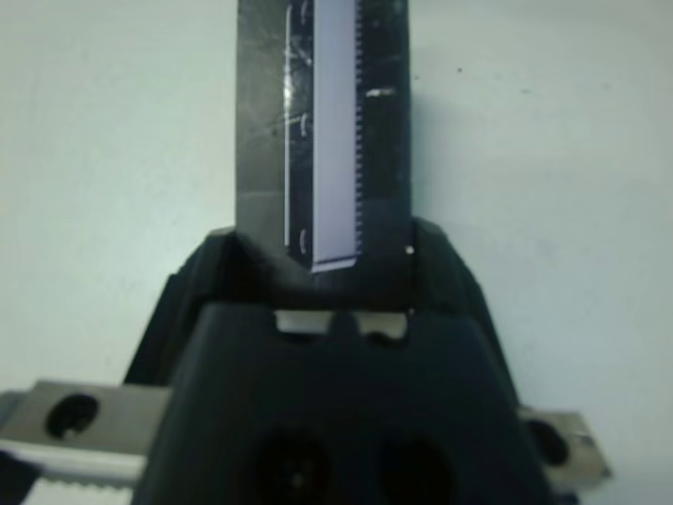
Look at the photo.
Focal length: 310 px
### How far does the camera sit from the spot at pixel (325, 185)?
9.2 cm

### How far does the camera sit from the spot at pixel (460, 40)?
15.1 cm

### How far does the camera sit from the spot at pixel (292, 229)?
9.3 cm

